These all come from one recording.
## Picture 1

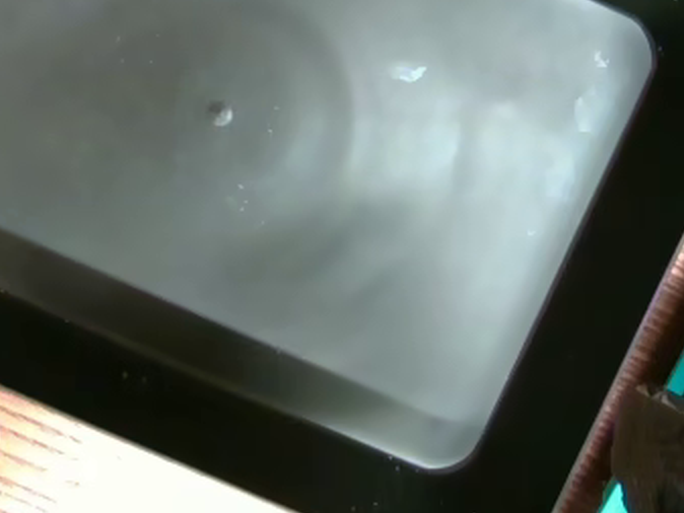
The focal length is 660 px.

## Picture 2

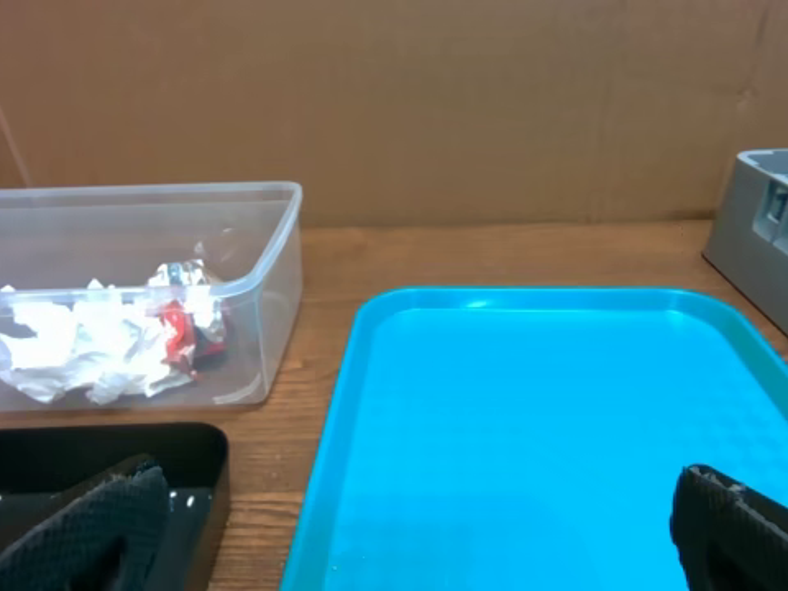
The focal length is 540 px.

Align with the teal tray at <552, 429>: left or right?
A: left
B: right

B

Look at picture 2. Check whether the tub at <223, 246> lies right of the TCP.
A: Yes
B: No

B

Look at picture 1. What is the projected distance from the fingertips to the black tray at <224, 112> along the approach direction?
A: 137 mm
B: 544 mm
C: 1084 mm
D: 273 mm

A

